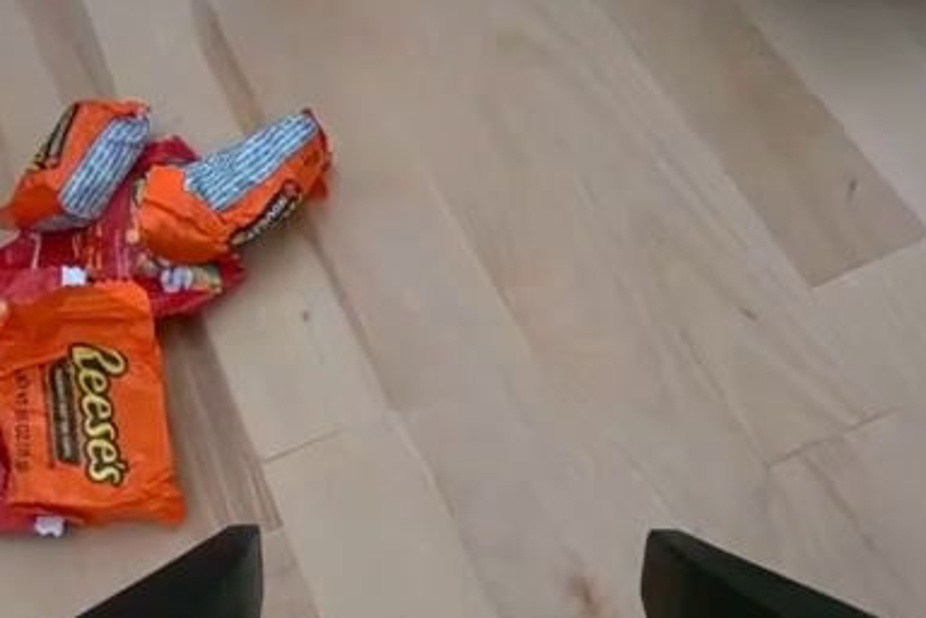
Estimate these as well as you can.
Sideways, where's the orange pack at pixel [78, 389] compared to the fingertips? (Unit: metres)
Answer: left: 0.10m
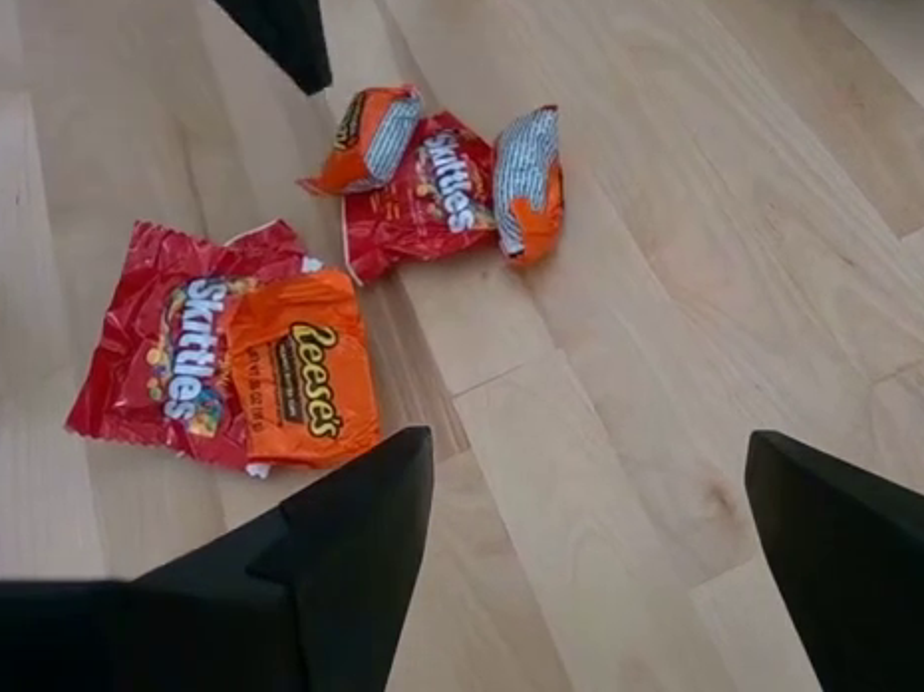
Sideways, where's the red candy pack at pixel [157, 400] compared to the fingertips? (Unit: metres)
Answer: left: 0.15m
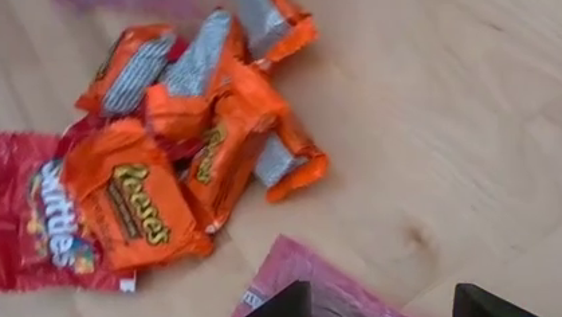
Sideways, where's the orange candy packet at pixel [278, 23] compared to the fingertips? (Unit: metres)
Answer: left: 0.04m
